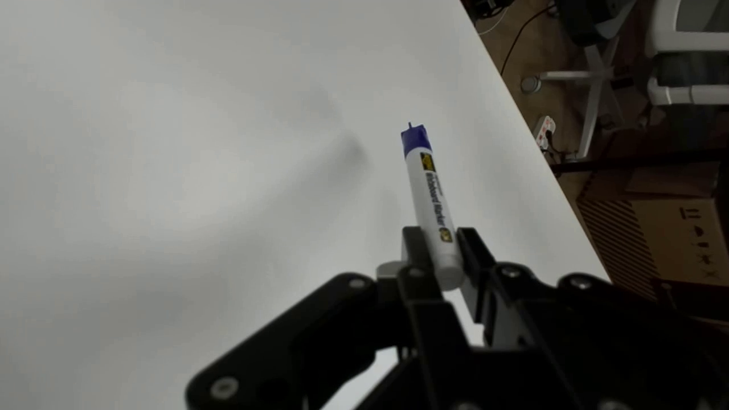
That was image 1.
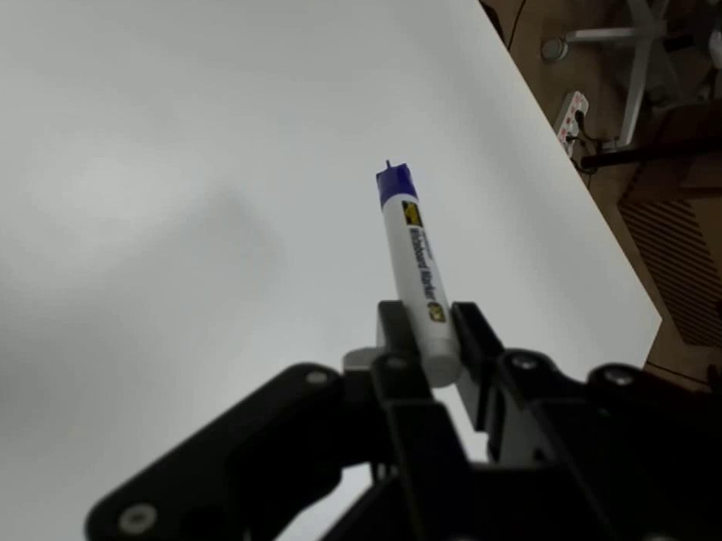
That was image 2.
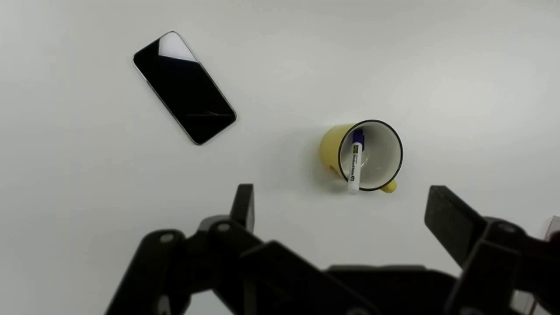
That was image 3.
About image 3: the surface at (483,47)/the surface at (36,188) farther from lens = surface at (483,47)
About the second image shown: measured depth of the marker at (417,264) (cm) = 17.6
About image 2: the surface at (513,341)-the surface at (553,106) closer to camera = surface at (513,341)
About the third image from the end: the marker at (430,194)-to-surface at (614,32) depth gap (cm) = 20.2
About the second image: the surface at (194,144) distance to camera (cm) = 30.6
